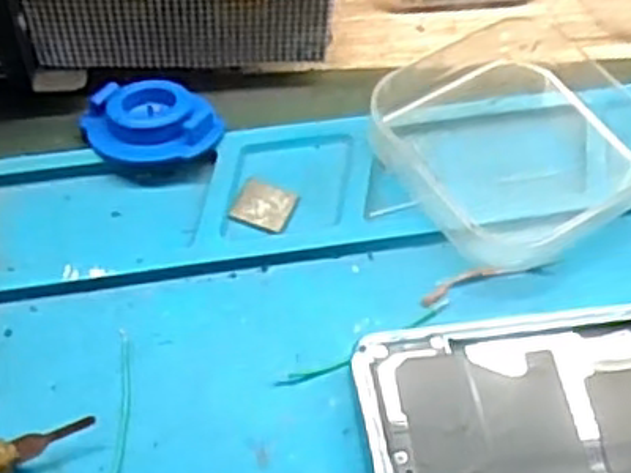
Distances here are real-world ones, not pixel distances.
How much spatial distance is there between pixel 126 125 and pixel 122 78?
0.073ft

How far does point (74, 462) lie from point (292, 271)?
69 millimetres

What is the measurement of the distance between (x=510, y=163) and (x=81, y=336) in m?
0.12

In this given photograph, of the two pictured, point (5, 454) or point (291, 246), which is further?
point (291, 246)

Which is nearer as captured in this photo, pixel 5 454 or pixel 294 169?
pixel 5 454

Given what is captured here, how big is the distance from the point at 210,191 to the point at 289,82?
51mm

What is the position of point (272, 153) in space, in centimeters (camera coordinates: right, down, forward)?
(-1.2, -2.2, 24.3)

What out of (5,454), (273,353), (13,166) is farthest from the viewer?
(13,166)

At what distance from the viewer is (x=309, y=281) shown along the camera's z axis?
225 millimetres

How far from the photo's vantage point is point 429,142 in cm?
24.6

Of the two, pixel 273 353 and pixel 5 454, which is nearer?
pixel 5 454

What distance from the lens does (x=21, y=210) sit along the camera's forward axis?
0.757 ft

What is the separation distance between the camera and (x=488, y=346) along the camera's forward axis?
208mm

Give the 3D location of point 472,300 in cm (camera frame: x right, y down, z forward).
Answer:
(3.9, 1.6, 22.4)

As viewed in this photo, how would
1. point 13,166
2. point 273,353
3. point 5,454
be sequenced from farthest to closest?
point 13,166
point 273,353
point 5,454

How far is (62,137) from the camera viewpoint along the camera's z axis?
24.9 cm

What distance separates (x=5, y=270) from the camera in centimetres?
21.9

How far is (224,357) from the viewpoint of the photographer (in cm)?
21.2

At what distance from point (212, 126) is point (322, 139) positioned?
0.098ft

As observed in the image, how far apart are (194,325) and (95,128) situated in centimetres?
6.3

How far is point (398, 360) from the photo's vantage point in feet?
0.67

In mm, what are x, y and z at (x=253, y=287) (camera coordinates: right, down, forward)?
(-15, 13, 223)

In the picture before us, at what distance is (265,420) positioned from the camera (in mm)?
204
